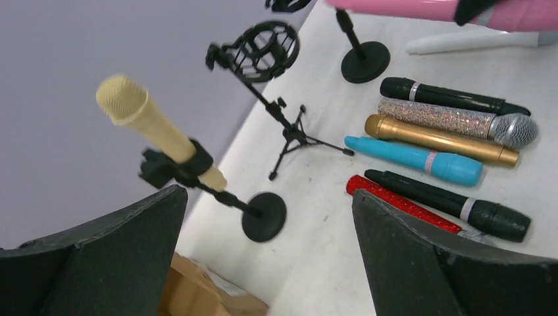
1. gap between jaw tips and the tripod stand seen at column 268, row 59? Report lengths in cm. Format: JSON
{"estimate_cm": 26.3}
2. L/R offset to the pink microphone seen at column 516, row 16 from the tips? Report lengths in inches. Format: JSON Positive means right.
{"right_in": 8.7}
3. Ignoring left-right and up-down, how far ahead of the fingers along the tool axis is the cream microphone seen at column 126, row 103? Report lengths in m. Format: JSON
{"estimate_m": 0.147}
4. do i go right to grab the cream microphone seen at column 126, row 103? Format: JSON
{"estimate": false}
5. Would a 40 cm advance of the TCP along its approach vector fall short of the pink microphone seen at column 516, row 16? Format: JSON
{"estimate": false}
